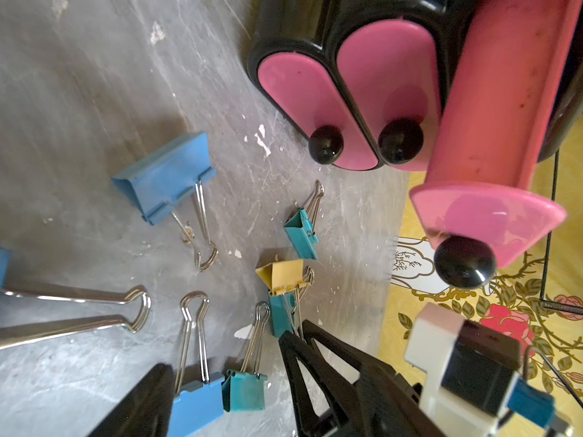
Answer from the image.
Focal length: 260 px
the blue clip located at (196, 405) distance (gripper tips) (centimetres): 10
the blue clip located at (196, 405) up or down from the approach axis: down
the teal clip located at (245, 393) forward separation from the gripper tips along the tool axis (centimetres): 7
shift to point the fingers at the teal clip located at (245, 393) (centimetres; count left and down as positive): [+1, +12]
